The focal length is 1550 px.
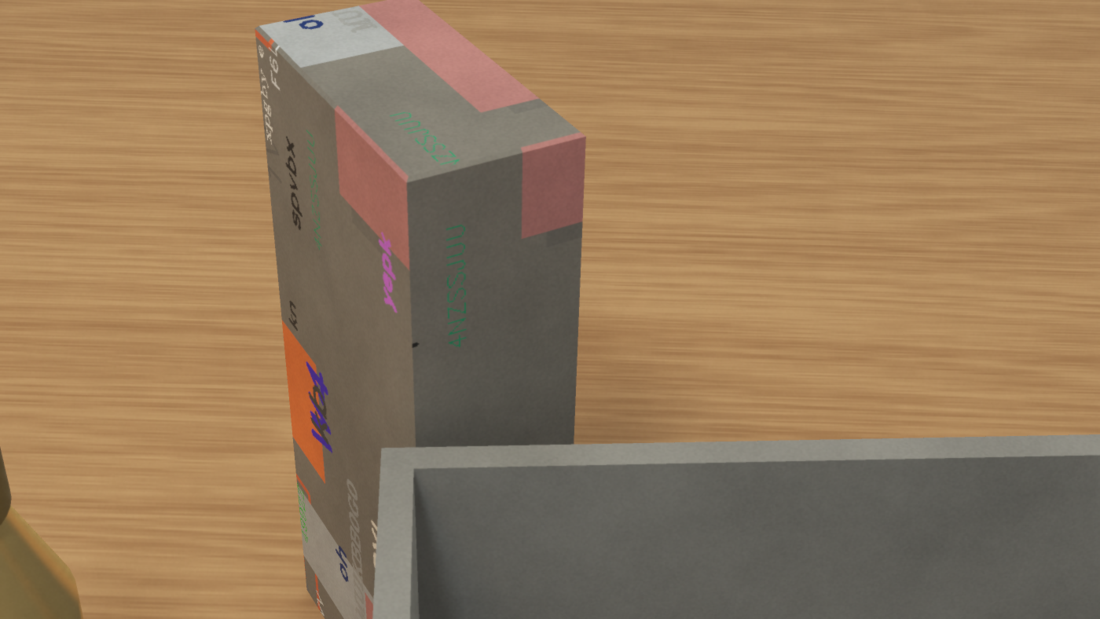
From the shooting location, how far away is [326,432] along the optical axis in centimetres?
39.5

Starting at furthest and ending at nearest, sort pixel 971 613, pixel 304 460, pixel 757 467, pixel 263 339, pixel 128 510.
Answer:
pixel 263 339 > pixel 128 510 > pixel 304 460 > pixel 971 613 > pixel 757 467

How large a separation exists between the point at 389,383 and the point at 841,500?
4.00 inches

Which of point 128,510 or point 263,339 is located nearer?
point 128,510

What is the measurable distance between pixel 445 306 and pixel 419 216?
24mm

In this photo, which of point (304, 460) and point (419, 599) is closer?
point (419, 599)

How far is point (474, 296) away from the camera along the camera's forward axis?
32.4 centimetres

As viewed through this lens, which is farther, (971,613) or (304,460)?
(304,460)

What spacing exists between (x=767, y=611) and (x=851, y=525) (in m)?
0.030

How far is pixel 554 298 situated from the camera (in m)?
0.336

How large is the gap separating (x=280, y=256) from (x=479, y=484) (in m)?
0.097

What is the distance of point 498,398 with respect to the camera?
343mm

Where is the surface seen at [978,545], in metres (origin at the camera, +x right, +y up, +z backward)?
(0.095, -0.052, -0.344)

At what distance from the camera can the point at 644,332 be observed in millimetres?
572

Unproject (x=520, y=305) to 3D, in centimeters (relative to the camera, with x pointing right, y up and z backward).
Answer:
(-0.6, 0.1, -33.2)

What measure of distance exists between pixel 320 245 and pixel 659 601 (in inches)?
4.41

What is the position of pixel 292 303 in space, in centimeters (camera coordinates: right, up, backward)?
(-6.5, 0.1, -39.0)

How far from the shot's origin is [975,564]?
347 mm

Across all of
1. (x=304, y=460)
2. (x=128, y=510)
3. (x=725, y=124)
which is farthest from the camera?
(x=725, y=124)

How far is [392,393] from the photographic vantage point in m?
0.341

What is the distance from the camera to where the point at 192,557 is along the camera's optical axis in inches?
18.48

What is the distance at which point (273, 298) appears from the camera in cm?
58.5

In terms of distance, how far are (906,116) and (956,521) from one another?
41.1 centimetres
